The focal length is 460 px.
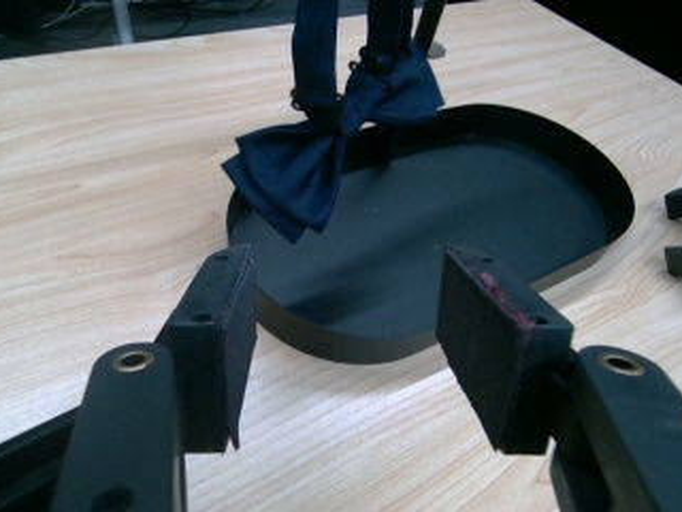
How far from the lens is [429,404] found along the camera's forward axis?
0.242 metres

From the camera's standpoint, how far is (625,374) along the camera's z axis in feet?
0.220

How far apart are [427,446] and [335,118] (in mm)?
161

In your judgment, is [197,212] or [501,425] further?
[197,212]

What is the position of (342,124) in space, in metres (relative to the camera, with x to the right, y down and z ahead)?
(0.000, -0.057, 0.202)

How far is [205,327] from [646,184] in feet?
1.443

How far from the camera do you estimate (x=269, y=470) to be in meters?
0.207

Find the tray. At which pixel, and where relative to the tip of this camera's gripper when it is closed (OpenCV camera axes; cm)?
[333, 340], offset (-0.5, 3.4, 11.7)

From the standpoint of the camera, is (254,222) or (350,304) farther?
(254,222)

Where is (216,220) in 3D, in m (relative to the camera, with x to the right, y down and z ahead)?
(-0.081, -0.023, 0.296)

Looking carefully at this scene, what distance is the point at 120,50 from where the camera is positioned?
40.5 cm

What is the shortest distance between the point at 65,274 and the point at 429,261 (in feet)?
0.720

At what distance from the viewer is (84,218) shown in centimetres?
27.7

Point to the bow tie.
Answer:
(322, 161)

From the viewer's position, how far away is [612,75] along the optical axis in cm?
53.4

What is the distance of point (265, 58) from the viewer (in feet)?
1.432

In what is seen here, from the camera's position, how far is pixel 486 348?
84 mm

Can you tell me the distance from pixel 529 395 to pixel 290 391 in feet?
0.563

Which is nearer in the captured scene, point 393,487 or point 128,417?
point 128,417
